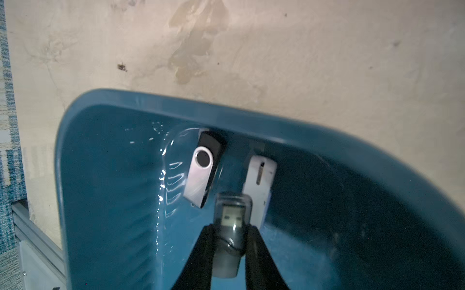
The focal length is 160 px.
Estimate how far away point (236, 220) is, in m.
0.085
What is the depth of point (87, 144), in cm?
9.0
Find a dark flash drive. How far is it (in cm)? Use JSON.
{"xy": [209, 150], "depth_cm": 11.0}
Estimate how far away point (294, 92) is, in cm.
9.5
